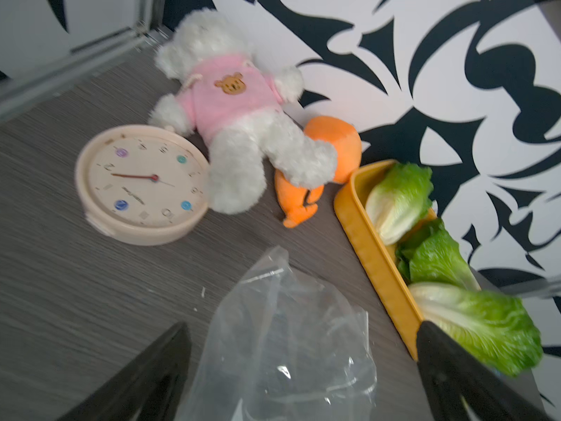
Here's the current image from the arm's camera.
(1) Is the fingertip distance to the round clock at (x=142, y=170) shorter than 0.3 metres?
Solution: Yes.
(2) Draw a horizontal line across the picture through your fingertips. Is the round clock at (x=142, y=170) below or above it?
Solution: In the picture, the round clock at (x=142, y=170) is above the fingertips.
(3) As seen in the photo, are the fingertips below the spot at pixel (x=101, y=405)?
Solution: No.
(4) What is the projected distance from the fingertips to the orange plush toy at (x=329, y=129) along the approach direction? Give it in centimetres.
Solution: 32.0 centimetres ahead.
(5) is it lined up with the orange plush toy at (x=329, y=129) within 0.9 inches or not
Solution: No.
